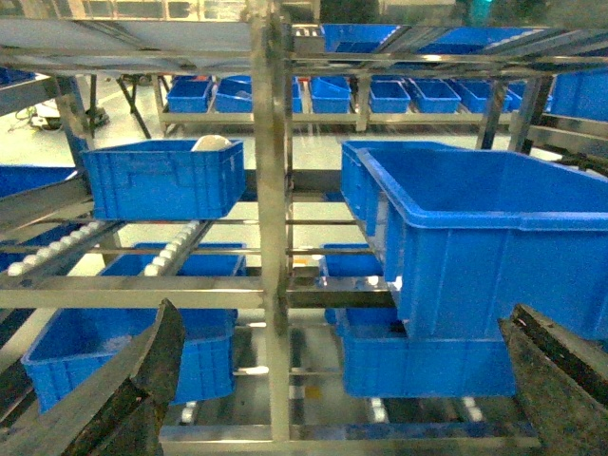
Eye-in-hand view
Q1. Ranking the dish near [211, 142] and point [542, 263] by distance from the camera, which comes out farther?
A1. That's the dish near [211, 142].

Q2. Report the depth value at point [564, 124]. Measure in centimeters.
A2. Point [564, 124] sits about 108.4 cm away.

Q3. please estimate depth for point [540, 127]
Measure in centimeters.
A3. The camera is 113.0 cm from point [540, 127].

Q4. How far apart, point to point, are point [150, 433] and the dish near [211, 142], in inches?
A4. It comes to 46.3 in.

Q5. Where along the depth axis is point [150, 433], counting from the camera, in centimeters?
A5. Depth: 8.4 cm.

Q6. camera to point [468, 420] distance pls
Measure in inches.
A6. Roughly 34.9 in from the viewpoint.

